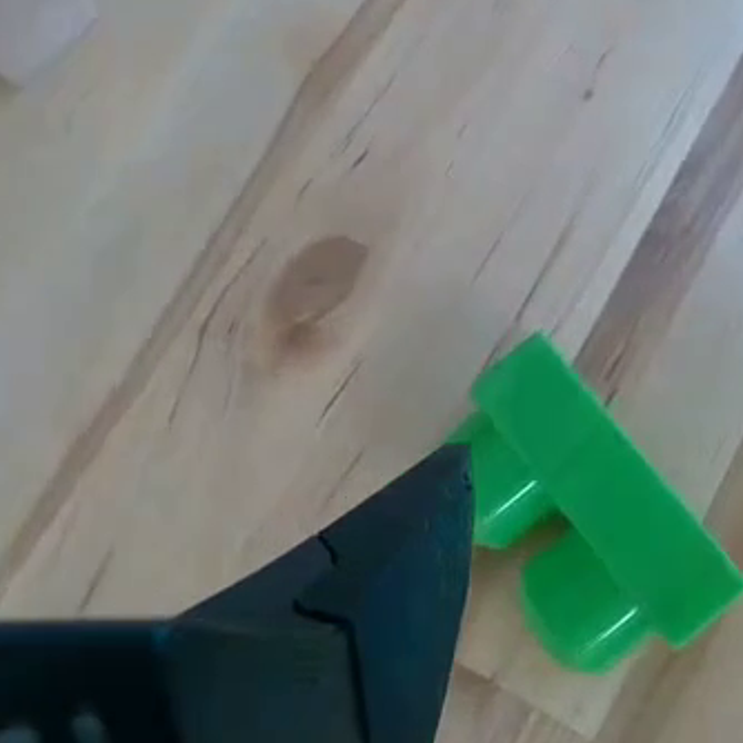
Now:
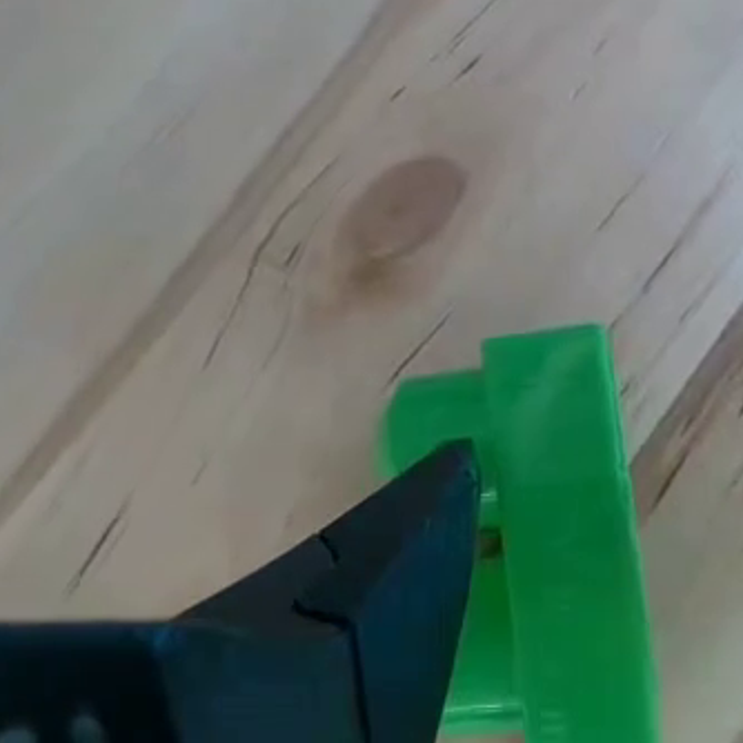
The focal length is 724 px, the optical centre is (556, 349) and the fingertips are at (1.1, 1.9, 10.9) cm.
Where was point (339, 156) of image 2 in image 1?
[261, 244]
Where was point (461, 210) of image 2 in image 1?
[365, 273]
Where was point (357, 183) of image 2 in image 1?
[277, 266]
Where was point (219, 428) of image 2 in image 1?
[185, 474]
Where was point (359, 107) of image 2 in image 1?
[274, 204]
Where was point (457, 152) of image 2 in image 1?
[356, 230]
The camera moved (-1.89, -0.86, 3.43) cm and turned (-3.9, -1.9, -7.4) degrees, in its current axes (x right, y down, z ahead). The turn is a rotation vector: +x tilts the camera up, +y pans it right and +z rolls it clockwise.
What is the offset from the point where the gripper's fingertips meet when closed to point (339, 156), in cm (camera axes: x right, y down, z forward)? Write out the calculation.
Match in image 1: (261, 244)
Lens distortion: small
Corrected for the turn = (261, 244) rotated by (3.9, 1.9, 7.4) degrees = (304, 159)
Disparity in x = 304 - 339 = -35 px
Pixels from centre = 304 - 556 = -252 px
Depth = (focal length · move right - pixels from centre · move ahead) / disparity = (724 · (-1.89) - (-252) · 3.43) / (-35) = (-1368.36 - (-864.36)) / (-35) = -504 / (-35) = 14.4 cm
Right of the camera = (x - centre x) · depth / focal length = (339 - 556) · 14.4 / 724 = -4.3 cm
Down from the camera = (y - centre y) · depth / focal length = (156 - 349) · 14.4 / 724 = -3.8 cm
Offset = (right, down, depth) - fingertips = (-4.3, -3.8, 14.4) - (1.1, 1.9, 10.9) = (-5.4, -5.7, 3.5) cm
Would closing now pinch that exact spot? no
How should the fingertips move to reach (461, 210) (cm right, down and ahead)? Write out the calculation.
Match in image 1: (365, 273)
Lens distortion: small
Corrected for the turn = (365, 273) rotated by (3.9, 1.9, 7.4) degrees = (403, 201)
Disparity in x = 403 - 461 = -58 px
Pixels from centre = 403 - 556 = -153 px
Depth = (focal length · move right - pixels from centre · move ahead) / disparity = (724 · (-1.89) - (-153) · 3.43) / (-58) = (-1368.36 - (-524.79)) / (-58) = -843.57 / (-58) = 14.5 cm
Right of the camera = (x - centre x) · depth / focal length = (461 - 556) · 14.5 / 724 = -1.9 cm
Down from the camera = (y - centre y) · depth / focal length = (210 - 349) · 14.5 / 724 = -2.8 cm
Offset = (right, down, depth) - fingertips = (-1.9, -2.8, 14.5) - (1.1, 1.9, 10.9) = (-3.0, -4.7, 3.6) cm
Would closing now pinch that exact spot? no
